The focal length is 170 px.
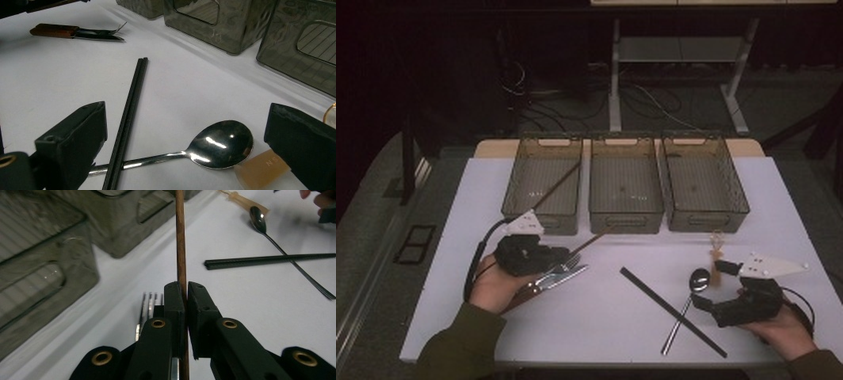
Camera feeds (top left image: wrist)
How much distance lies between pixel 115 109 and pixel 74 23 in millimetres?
272

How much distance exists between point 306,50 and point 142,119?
21.7 cm

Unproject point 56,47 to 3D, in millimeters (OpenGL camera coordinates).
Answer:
(-191, 81, -293)

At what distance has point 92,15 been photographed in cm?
37.7

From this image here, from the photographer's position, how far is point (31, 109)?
0.20m

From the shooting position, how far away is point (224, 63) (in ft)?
0.71

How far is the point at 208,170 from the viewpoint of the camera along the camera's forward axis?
0.434 feet

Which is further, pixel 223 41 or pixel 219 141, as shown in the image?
pixel 223 41

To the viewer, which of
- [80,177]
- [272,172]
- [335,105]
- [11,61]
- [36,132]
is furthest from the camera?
[11,61]

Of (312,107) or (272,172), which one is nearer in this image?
(272,172)

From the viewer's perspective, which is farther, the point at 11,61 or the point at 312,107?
the point at 11,61

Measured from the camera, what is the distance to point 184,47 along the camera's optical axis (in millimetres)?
250

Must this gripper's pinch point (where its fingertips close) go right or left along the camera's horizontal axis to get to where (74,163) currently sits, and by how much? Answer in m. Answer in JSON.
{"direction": "left", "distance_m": 0.041}

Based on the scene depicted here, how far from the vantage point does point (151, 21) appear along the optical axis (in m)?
0.32

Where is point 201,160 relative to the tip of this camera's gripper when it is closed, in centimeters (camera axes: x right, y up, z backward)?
(1.7, -4.4, -2.1)

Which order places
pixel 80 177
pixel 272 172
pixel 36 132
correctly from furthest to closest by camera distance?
pixel 36 132 → pixel 272 172 → pixel 80 177

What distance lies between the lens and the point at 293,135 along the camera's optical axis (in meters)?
0.07

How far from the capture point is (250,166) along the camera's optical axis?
0.385 ft

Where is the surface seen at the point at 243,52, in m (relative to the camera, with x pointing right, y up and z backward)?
(0.100, 0.056, -0.226)

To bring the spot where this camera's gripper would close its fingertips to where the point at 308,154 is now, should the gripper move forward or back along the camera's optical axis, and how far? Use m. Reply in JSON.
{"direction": "back", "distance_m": 0.047}

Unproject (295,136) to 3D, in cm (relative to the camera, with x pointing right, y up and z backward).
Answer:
(5.3, -1.7, -7.1)

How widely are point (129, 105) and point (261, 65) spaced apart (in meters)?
0.16

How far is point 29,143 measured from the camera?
16.8 cm

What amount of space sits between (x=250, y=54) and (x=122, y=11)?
28.4cm

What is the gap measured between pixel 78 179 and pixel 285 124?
0.09 metres

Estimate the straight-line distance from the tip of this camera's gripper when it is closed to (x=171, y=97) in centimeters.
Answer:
7.5

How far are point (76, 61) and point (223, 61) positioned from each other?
213 mm
